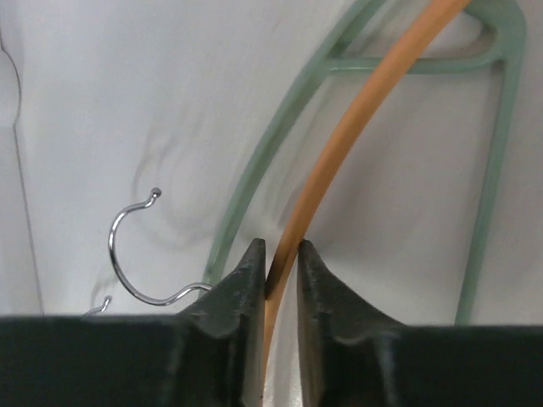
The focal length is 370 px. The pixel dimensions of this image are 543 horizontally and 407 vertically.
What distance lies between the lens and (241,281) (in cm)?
9.8

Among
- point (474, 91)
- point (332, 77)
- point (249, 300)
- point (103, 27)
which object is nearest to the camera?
point (249, 300)

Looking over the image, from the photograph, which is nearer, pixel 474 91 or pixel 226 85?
pixel 474 91

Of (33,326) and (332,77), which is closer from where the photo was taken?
(33,326)

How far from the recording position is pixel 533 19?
0.10 metres

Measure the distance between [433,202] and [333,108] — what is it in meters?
0.05

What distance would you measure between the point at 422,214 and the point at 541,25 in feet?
0.21

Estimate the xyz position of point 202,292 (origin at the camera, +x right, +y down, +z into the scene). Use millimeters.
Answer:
(-34, 44, 183)

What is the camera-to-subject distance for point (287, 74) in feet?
0.48

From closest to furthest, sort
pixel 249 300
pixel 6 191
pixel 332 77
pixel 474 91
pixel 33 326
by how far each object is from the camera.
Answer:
pixel 33 326
pixel 249 300
pixel 474 91
pixel 332 77
pixel 6 191

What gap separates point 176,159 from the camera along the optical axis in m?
0.18

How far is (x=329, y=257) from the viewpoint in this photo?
144mm

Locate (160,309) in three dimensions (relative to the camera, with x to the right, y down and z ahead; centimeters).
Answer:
(-6.0, 5.8, 20.1)

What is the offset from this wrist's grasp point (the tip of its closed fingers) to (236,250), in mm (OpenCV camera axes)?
(-21, 4, 18)

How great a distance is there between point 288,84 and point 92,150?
0.13m

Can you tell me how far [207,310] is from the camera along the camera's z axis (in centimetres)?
7.8

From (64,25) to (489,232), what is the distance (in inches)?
9.73

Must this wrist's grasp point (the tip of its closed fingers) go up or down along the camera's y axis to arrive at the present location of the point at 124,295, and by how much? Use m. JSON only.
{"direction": "down", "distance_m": 0.037}

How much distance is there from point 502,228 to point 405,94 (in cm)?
5.4

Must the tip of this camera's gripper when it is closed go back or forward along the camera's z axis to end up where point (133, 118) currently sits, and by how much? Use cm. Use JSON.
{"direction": "forward", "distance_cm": 4.7}

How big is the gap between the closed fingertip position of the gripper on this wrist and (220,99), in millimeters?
71

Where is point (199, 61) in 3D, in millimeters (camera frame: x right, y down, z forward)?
(-33, -65, 168)

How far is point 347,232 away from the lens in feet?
0.46

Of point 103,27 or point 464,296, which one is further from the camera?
point 103,27

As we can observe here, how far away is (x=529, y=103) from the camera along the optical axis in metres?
0.10

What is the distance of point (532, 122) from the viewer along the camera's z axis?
10.4 cm
